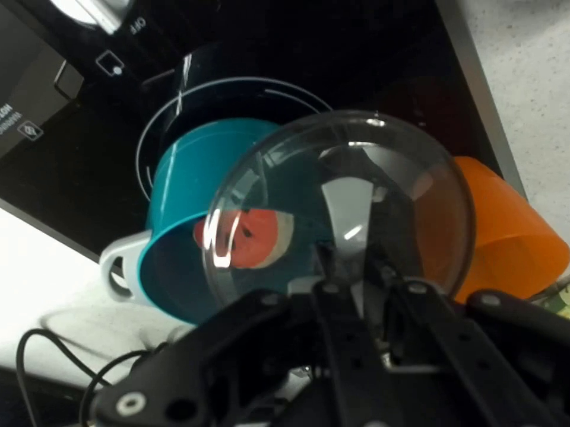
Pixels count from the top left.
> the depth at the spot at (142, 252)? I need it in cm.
around 21.0 cm
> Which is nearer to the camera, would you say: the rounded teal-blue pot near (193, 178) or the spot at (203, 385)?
the spot at (203, 385)
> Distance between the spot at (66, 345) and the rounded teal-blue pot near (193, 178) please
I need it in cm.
around 34.1 cm
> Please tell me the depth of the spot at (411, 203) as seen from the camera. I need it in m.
around 0.174 m
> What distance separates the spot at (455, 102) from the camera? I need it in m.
around 0.269 m
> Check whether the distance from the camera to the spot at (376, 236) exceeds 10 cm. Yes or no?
yes
